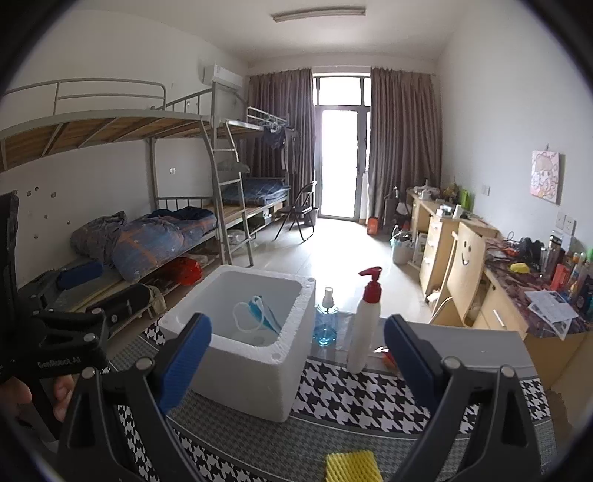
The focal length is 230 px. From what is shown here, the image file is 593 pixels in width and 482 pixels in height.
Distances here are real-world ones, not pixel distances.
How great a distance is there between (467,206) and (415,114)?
184.6 cm

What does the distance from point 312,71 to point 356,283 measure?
136.08 inches

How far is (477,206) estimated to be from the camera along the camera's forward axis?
5.471 feet

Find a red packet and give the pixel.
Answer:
(387, 356)

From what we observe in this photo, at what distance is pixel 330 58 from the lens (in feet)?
8.795

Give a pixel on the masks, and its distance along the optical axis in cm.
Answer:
(259,307), 30.3 cm

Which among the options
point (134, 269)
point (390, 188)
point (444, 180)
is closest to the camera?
point (134, 269)

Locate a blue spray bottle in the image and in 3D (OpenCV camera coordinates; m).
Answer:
[326, 322], at (0.055, 0.129, 0.403)

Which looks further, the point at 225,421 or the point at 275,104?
the point at 275,104

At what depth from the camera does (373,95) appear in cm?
277.5

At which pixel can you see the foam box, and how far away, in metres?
[241,375], 0.222 metres

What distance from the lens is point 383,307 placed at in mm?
1705

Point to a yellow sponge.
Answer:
(352, 465)

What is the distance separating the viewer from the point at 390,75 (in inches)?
99.66

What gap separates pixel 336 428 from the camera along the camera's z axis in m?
0.254

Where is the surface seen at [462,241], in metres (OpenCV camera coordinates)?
(0.867, -0.057, 0.959)

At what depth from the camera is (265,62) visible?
2.966 meters

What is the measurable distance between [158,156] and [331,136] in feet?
8.756

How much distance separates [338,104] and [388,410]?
399.9 centimetres

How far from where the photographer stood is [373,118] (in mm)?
2941

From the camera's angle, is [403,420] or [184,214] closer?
[403,420]

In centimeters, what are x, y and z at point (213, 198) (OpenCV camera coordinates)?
(-81.1, -53.0, 205.9)

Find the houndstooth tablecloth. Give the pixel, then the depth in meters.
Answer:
[370, 393], 0.308 meters
